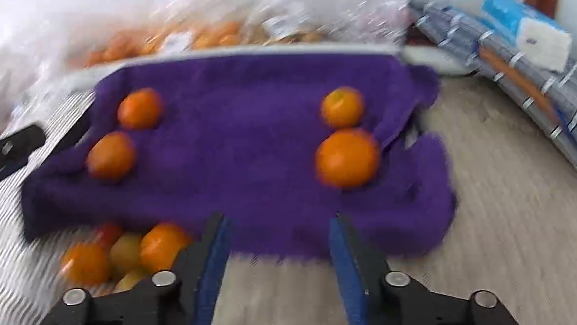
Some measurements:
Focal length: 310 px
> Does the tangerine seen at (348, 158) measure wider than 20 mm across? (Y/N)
Y
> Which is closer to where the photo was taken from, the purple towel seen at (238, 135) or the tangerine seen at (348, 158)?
the tangerine
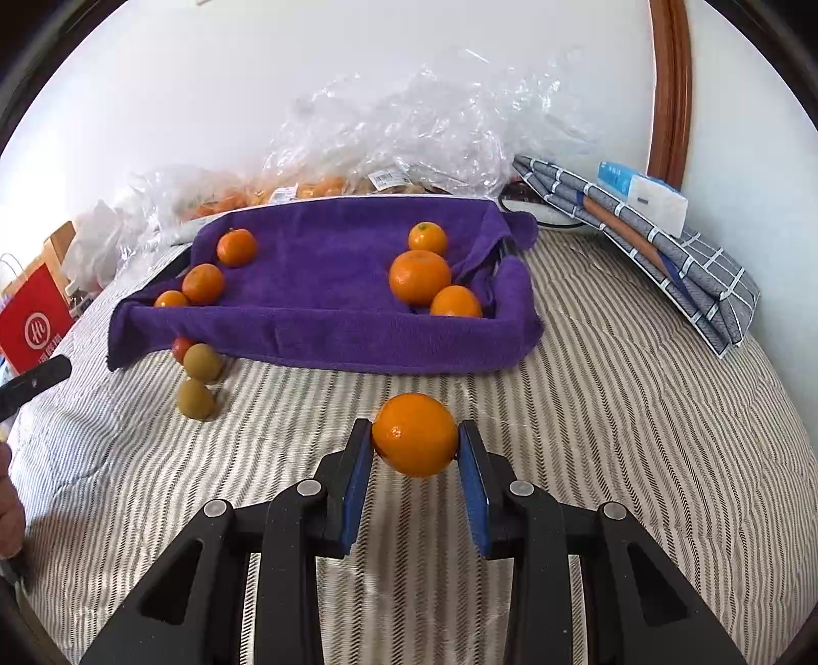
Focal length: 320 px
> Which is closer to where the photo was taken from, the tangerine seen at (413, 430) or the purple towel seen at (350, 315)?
the tangerine
